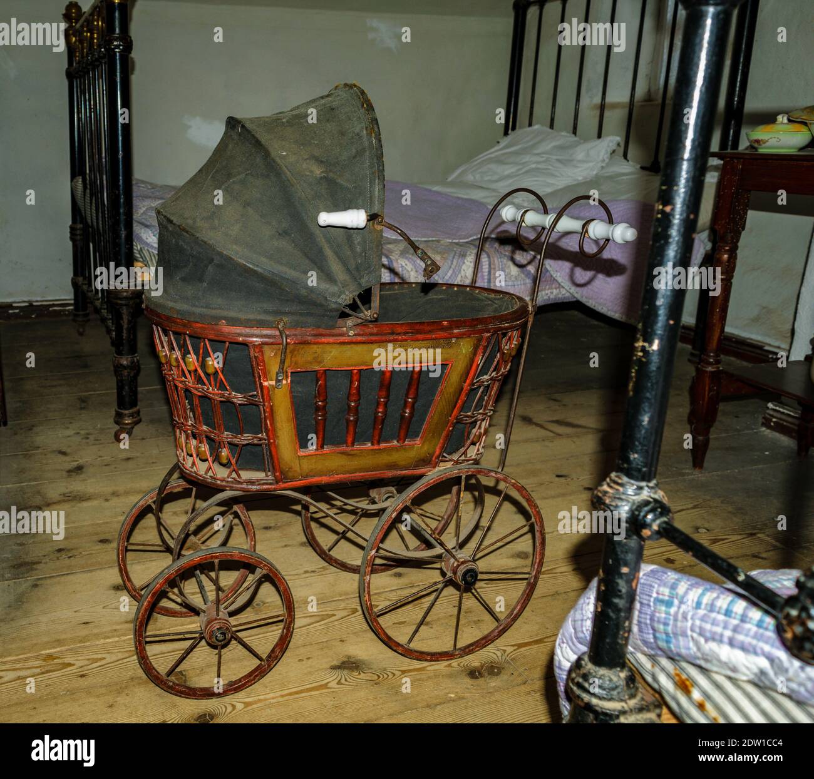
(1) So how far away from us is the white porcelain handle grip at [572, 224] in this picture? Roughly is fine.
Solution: approx. 1.9 m
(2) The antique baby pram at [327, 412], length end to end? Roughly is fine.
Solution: approx. 0.9 m
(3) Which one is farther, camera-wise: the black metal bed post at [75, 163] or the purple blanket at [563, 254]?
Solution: the black metal bed post
